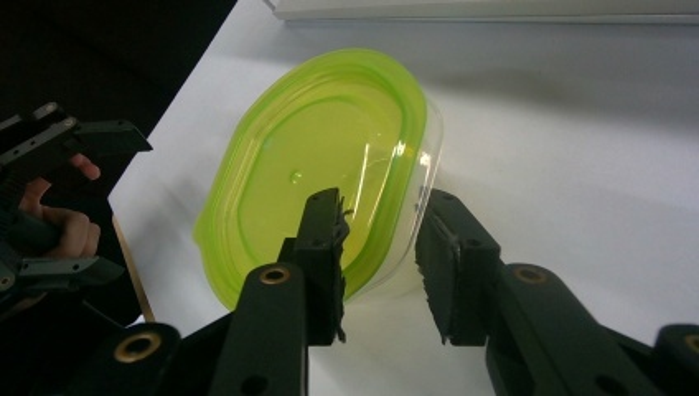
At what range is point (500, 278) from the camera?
70 millimetres

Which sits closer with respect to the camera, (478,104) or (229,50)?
(478,104)

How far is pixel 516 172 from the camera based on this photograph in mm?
146

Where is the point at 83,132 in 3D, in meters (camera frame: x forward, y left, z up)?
(0.226, 0.169, 0.041)

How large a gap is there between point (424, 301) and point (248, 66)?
28.2 centimetres

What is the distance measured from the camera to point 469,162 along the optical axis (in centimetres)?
16.0

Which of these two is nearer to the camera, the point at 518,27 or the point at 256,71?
the point at 518,27

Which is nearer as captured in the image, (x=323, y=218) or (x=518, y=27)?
(x=323, y=218)

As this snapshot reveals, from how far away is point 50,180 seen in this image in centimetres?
23.6

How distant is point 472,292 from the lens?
0.242ft

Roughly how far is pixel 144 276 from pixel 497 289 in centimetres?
31.4

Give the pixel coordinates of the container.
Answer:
(322, 165)

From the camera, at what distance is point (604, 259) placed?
0.384 feet

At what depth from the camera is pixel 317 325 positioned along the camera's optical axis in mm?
75

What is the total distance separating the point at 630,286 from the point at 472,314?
0.072 m

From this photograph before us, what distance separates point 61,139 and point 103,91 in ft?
3.251

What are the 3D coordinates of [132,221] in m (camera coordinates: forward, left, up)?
(0.361, 0.219, -0.025)

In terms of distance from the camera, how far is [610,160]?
12.6 cm
